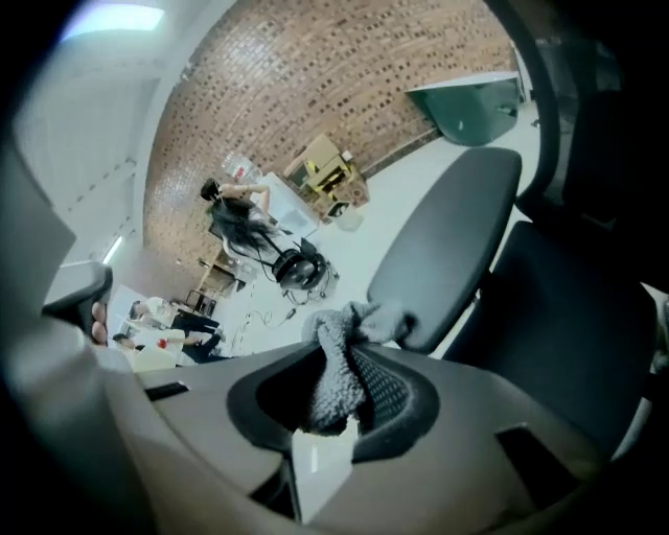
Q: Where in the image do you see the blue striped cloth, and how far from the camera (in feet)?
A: No blue striped cloth visible.
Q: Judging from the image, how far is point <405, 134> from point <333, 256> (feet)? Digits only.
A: 5.4
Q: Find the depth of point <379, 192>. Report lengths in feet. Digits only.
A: 5.3
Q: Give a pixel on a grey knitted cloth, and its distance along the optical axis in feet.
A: <341, 362>, 0.3 feet
